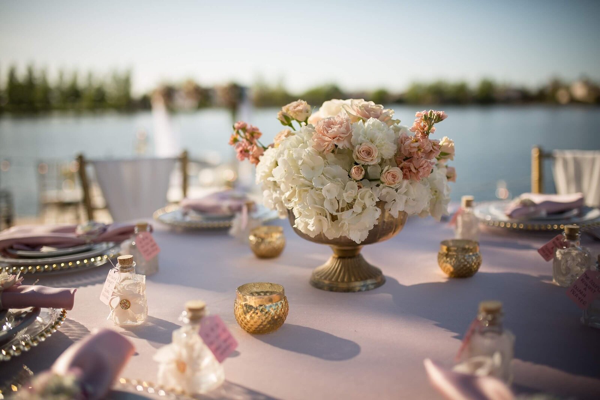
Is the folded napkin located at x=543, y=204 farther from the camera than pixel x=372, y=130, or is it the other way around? The folded napkin located at x=543, y=204.
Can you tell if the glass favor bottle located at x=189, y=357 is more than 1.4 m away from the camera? Nope.
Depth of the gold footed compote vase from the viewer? 1.17 m.
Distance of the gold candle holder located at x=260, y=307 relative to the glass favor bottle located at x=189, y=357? 0.16 m.
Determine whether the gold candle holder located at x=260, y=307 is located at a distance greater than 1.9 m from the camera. Nope.
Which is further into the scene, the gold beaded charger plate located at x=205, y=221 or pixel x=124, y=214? Pixel x=124, y=214.
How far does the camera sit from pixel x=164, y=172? 2.09 m.
